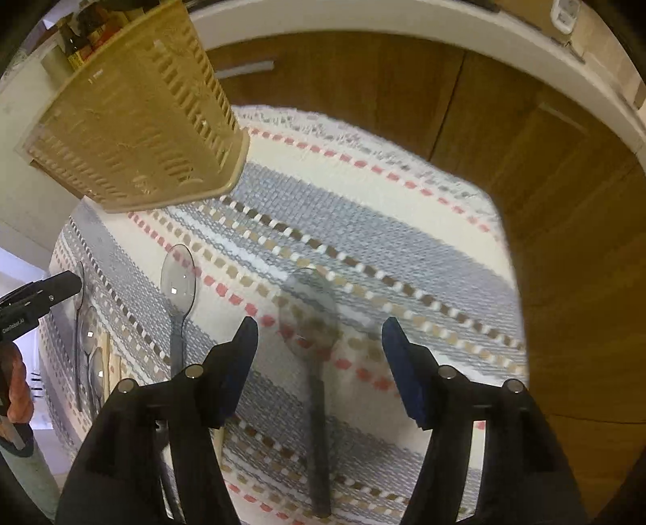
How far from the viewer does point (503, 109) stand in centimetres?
23.5

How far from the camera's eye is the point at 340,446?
11.8 cm

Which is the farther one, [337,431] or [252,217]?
[252,217]

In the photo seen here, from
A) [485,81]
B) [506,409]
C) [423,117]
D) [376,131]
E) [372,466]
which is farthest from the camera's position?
[376,131]

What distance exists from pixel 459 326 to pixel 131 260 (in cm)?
26.0

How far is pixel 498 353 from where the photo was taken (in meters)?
0.121

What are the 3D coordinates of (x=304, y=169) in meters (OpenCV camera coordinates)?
(-0.014, -0.069, 0.174)

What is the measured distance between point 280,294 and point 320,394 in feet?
0.212

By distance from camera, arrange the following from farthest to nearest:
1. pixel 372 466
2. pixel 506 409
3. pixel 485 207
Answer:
pixel 485 207 → pixel 372 466 → pixel 506 409

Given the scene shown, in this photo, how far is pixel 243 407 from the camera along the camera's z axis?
0.429ft

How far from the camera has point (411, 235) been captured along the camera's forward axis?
0.492 ft

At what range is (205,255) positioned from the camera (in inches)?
6.45

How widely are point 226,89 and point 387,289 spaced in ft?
1.037

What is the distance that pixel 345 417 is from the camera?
123 millimetres

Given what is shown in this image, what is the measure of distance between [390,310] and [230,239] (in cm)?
11.6

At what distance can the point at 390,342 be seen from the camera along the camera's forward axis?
105 millimetres

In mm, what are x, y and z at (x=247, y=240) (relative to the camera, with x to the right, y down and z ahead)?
(-51, -15, 163)

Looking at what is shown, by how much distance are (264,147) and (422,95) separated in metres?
0.235

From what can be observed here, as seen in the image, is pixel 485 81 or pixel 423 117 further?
pixel 423 117

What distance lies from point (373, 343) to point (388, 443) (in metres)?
0.065

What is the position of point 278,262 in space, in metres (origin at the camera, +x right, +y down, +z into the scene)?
(-0.028, 0.000, 0.156)

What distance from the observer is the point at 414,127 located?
319mm
